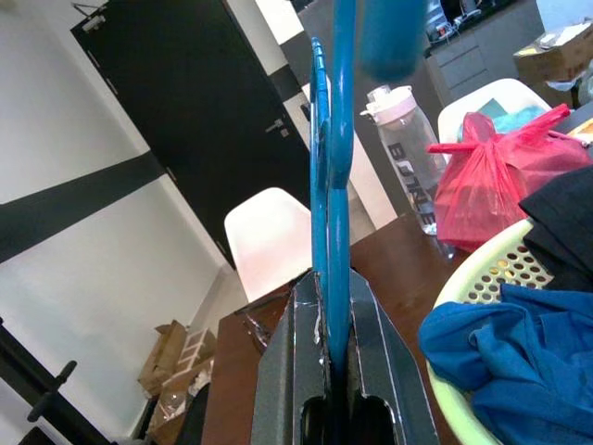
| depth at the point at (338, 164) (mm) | 76 |
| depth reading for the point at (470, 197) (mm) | 471 |
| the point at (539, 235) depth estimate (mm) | 302 |
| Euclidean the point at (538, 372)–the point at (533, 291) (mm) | 105 |
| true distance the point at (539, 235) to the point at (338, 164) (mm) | 295 |
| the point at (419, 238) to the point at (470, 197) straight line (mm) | 137 |
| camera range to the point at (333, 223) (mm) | 80 |
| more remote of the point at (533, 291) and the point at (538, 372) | point at (533, 291) |
